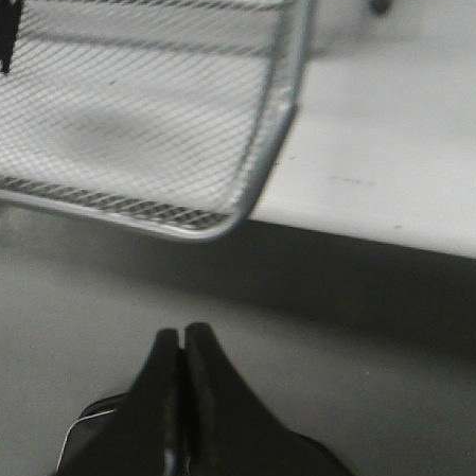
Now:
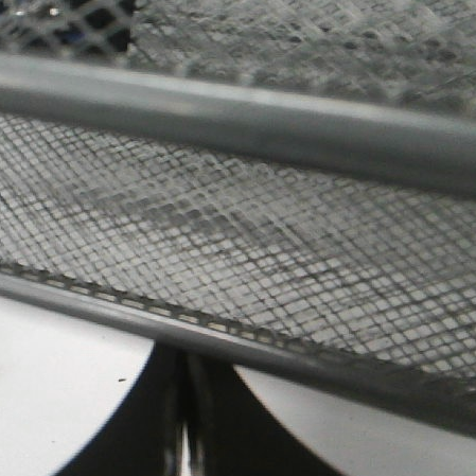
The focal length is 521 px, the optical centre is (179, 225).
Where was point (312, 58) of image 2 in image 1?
out of view
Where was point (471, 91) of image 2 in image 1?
out of view
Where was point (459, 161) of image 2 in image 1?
out of view
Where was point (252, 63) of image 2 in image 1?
out of view
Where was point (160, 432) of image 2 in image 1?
on the gripper
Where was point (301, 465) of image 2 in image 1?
on the gripper
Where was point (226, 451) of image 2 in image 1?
on the gripper
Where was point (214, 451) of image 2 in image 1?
on the gripper
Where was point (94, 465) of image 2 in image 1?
on the gripper
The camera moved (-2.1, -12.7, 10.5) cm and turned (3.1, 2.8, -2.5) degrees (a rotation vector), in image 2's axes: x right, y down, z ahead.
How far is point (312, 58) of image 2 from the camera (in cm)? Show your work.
Same point in image 1: out of view, so can't triangulate
Depth ≈ 20.3 cm
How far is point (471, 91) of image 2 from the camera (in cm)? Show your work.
Same point in image 1: out of view, so can't triangulate
Depth ≈ 18.4 cm
